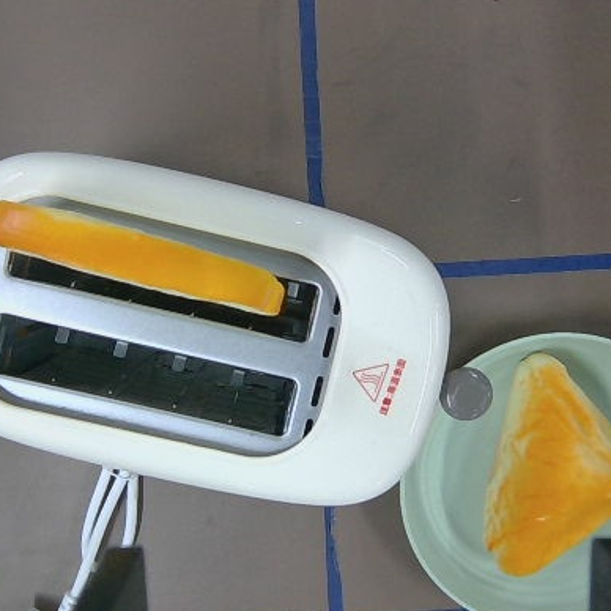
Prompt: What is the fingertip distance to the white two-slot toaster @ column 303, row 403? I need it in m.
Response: 0.155

